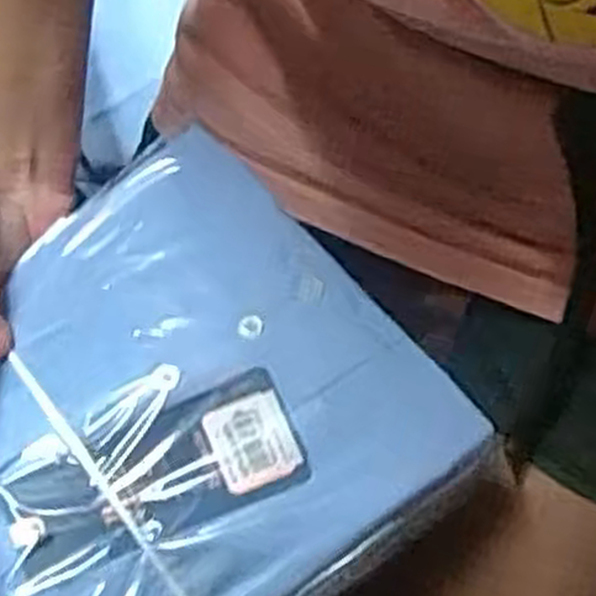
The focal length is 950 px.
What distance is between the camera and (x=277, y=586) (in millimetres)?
374

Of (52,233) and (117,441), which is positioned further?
(52,233)

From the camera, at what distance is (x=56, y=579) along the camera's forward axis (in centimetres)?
35.8

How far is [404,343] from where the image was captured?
0.412m

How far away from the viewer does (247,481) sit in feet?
1.250

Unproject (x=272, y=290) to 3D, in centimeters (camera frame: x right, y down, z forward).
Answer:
(-1.2, -0.3, 41.2)

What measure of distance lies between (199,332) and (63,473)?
0.081 m

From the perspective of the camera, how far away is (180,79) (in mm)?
539

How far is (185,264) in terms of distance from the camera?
1.377 feet

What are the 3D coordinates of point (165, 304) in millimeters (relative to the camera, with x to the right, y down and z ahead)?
(-57, 3, 409)

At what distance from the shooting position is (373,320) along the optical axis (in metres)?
0.416

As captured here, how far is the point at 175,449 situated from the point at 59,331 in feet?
0.260

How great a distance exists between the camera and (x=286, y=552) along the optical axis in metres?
0.376

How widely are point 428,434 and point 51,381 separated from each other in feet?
0.524

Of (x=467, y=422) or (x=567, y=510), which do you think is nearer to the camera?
(x=467, y=422)

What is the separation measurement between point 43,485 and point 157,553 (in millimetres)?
53

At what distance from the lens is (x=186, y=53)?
0.536m

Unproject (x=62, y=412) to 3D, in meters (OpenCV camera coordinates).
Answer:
(-0.098, 0.048, 0.388)

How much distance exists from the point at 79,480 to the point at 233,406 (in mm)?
69

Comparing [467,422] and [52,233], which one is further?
[52,233]

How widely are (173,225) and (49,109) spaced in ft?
0.314
